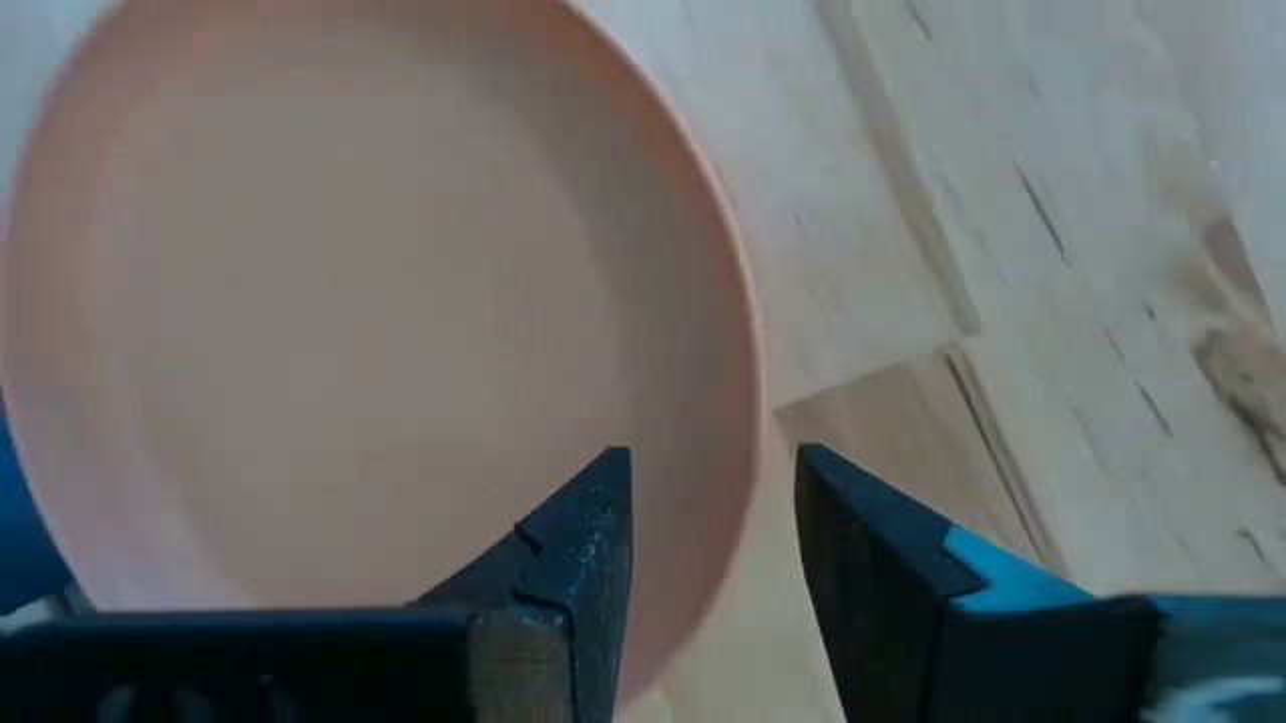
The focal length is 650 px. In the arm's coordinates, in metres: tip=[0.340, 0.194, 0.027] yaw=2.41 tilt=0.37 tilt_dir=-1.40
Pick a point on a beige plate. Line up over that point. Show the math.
Beige plate: pixel (376, 278)
Spot straight below the gripper: (745, 435)
Gap right in the image ≈ -0.090 m
Gap up in the image ≈ 0.031 m
Image right, in the arm's axes = (cos(yaw), sin(yaw)) = (cos(2.41), sin(2.41)) = (-0.744, 0.668)
Image up, in the arm's axes = (-sin(yaw), cos(yaw)) = (-0.668, -0.744)
Move = gap right * image right + gap up * image up = -0.090 * (-0.744, 0.668) + 0.031 * (-0.668, -0.744) = (0.046, -0.083) m
New position = tip + move = (0.340, 0.194) + (0.046, -0.083) = (0.386, 0.111) m
Length of the move = sqrt(0.046^2 + (-0.083)^2) = 0.095 m
Lined up to begin with (within 0.02 m)? 0.095 >= 0.02, so no
